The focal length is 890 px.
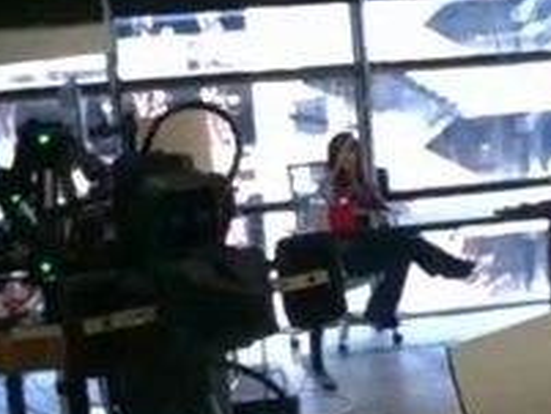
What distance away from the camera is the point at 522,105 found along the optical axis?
4471 millimetres

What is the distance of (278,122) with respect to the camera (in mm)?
4404

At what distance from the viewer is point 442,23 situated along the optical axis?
444.7 cm

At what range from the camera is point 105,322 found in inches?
21.25

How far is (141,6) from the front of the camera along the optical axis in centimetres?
436.0

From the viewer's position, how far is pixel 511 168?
446.1cm

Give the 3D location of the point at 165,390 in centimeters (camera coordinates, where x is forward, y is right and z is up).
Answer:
(72.0, -9.0, -15.1)

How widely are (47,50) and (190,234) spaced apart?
393.8cm

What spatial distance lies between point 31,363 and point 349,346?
8.063 feet

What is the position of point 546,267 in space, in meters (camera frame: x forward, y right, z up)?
(4.368, 1.331, -0.300)

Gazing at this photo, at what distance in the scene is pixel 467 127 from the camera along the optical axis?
14.603ft

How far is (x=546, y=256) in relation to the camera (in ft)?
14.35

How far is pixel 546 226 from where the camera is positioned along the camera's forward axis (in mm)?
4375

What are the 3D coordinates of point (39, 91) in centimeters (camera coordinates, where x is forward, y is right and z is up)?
(431.6, -111.4, 53.3)
